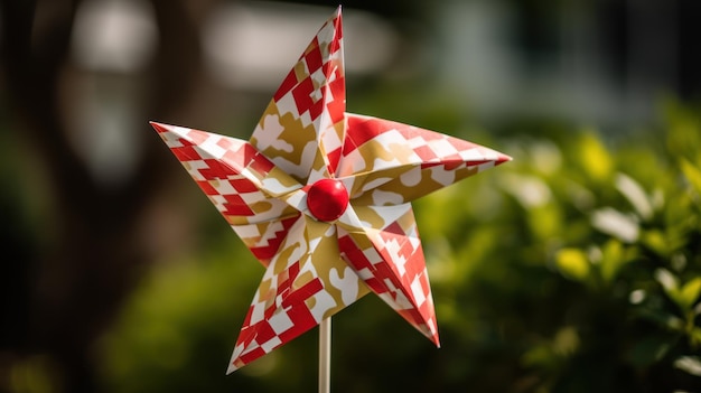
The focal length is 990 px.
Guess how far the green leaf near (595, 157) is from the lens. Measure in m. Leave out the unit. Answer: 0.715
0.1 m wide hole, the pinwheel near (326, 199) pass or not Answer: no
Could you tell me the width of the red center bead, in m? Leave out the unit. Answer: 0.021
Edge to edge, how wide is the green leaf near (595, 157), in m? Leave out the unit. Answer: 0.021
From the camera, how far is the pinwheel near (326, 199), in m? Leave out the unit. Answer: 0.515
